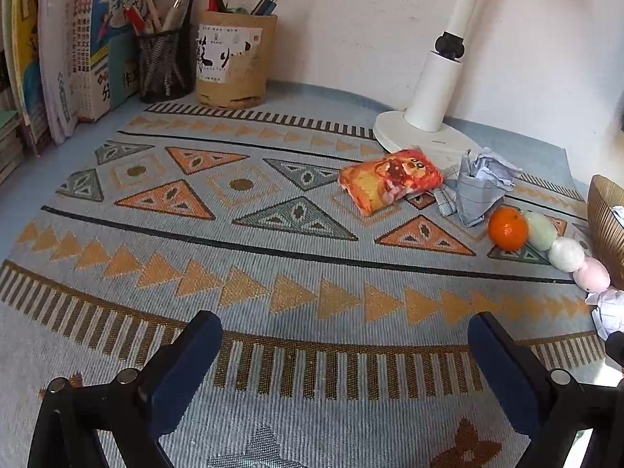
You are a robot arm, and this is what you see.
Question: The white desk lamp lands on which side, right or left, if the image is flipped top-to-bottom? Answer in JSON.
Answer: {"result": "right"}

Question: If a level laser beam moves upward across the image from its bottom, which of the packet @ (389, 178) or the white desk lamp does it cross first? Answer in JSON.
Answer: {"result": "the packet"}

